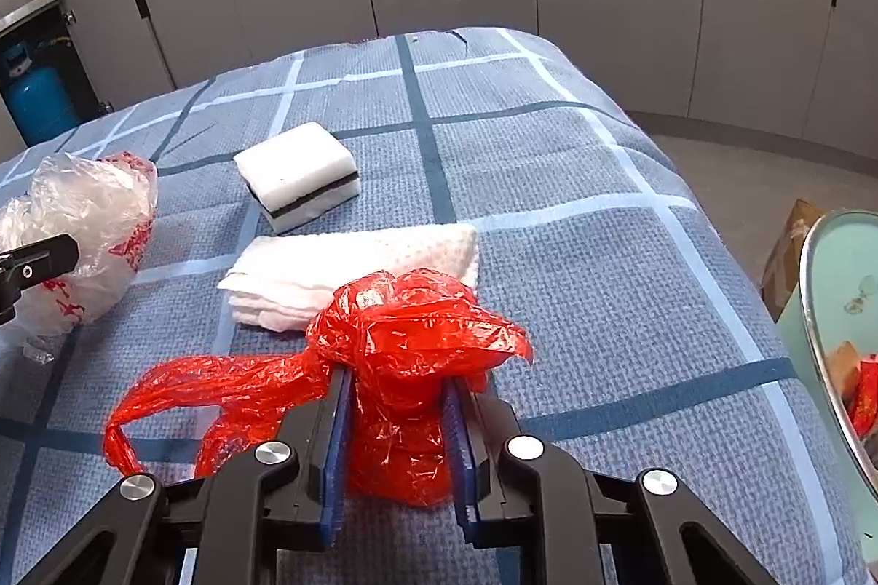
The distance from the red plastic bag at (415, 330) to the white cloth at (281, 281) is 0.092 m.
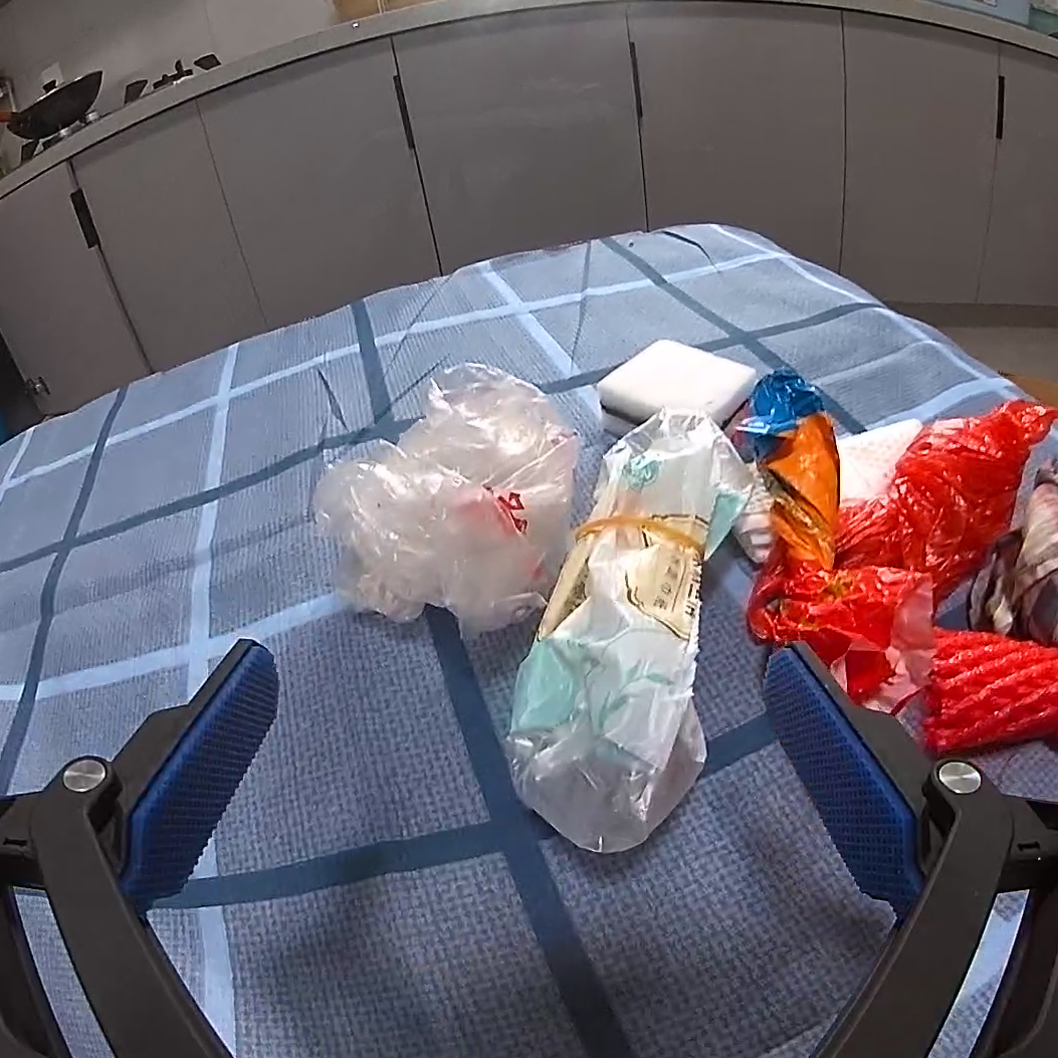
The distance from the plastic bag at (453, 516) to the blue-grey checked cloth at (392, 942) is 0.127 m.
